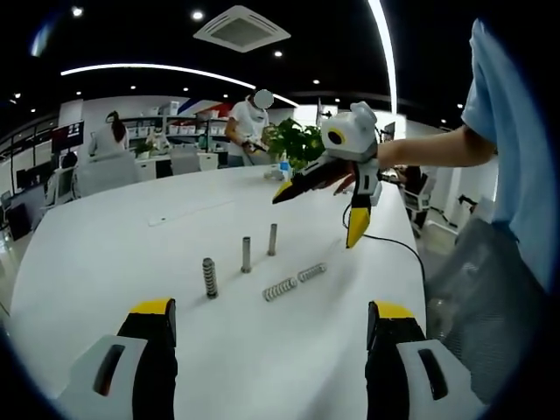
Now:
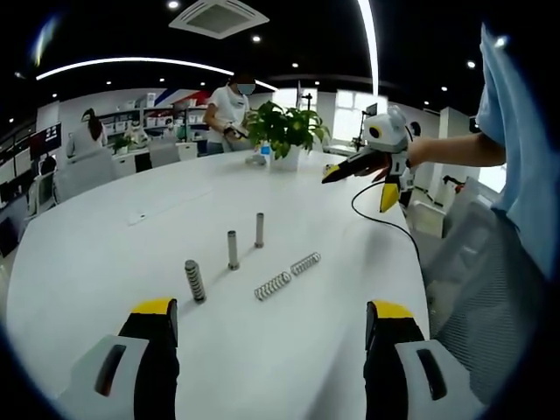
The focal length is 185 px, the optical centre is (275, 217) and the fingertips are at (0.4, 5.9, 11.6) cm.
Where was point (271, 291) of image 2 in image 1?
[278, 294]
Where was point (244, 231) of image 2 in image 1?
[258, 239]
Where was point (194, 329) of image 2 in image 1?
[204, 324]
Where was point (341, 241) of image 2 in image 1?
[348, 254]
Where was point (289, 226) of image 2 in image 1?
[300, 238]
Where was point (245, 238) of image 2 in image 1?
[258, 245]
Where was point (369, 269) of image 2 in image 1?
[373, 281]
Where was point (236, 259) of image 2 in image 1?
[249, 263]
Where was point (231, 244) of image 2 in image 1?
[245, 249]
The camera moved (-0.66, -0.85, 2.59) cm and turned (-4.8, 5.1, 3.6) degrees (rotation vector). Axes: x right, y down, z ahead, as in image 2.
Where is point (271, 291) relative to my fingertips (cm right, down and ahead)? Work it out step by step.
Same point in image 1: (278, 294)
Lens distortion: small
Corrected for the turn = (278, 294) rotated by (4.8, -5.1, -3.6) degrees = (266, 277)
Parallax in y = 277 − 291 = -14 px
Pixels from centre = 277 − 217 = 60 px
Depth = (focal length × move down − pixels from centre × move ahead) ÷ parallax = (185 × (-0.85) − 60 × 2.59) ÷ (-14) = (-157.25 − 155.4) ÷ (-14) = -312.65 ÷ (-14) = 22.3 cm
Right of the camera ≈ -0.5 cm
Down from the camera ≈ 9.5 cm
Offset = (right, down, depth) − fingertips = (-0.5, 9.5, 22.3) − (0.4, 5.9, 11.6) = (-0.9, 3.6, 10.7) cm
Between the fingers? no
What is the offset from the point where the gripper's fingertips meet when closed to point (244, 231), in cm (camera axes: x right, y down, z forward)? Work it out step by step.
Same point in image 1: (258, 239)
Lens distortion: small
Corrected for the turn = (258, 239) rotated by (4.8, -5.1, -3.6) degrees = (242, 225)
Parallax in y = 225 − 231 = -6 px, too small to triangulate
Estimated depth ≈ 34.5 cm
Right of the camera = (x − centre x) × depth ÷ focal length = (244 − 275) × 34.5 ÷ 185 = -5.8 cm
Down from the camera = (y − centre y) × depth ÷ focal length = (231 − 217) × 34.5 ÷ 185 = 2.6 cm
Offset = (right, down, depth) − fingertips = (-5.8, 2.6, 34.5) − (0.4, 5.9, 11.6) = (-6.2, -3.3, 22.9) cm
Between the fingers? no
